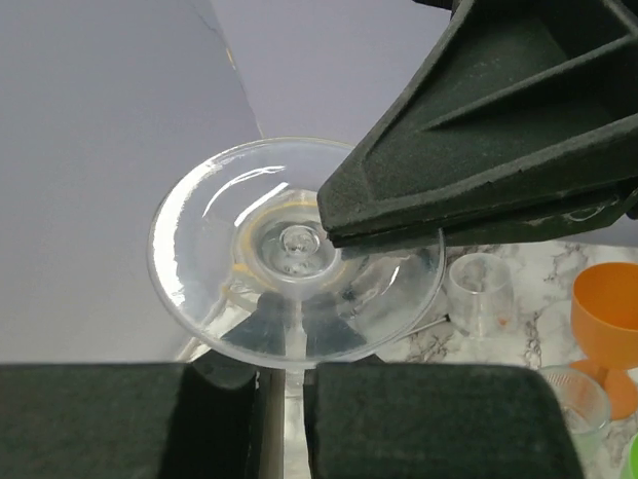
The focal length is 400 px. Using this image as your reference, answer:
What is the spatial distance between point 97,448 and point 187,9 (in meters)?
0.741

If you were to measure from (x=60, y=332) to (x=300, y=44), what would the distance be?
1.811ft

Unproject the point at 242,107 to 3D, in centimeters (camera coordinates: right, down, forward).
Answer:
(-14.5, -25.2, 77.0)

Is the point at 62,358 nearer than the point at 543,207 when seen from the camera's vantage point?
No

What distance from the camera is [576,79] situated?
0.308ft

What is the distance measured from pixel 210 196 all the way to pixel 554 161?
7.9 centimetres

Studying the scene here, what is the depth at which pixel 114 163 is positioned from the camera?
55.4cm

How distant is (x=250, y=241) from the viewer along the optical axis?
9.8 cm

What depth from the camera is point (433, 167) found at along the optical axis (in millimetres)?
97

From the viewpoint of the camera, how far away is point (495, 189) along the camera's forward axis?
0.290 ft

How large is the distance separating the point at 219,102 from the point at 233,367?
71.3 centimetres

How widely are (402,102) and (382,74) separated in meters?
0.582

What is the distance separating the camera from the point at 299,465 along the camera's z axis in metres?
0.489

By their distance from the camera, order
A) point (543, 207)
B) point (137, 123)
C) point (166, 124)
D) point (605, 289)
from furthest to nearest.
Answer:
point (166, 124) → point (137, 123) → point (605, 289) → point (543, 207)

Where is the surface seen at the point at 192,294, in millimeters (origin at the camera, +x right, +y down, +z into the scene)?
(-27, 12, 87)

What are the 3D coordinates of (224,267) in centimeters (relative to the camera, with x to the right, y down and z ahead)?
(-2.2, 0.7, 9.3)

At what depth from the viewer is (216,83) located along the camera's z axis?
706 millimetres

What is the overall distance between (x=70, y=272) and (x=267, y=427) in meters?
0.540

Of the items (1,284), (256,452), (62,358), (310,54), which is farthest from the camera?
(310,54)

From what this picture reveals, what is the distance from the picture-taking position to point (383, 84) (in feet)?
2.125

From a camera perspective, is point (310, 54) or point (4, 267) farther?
point (310, 54)

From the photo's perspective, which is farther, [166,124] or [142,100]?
[166,124]

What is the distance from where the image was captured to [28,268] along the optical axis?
0.473 metres
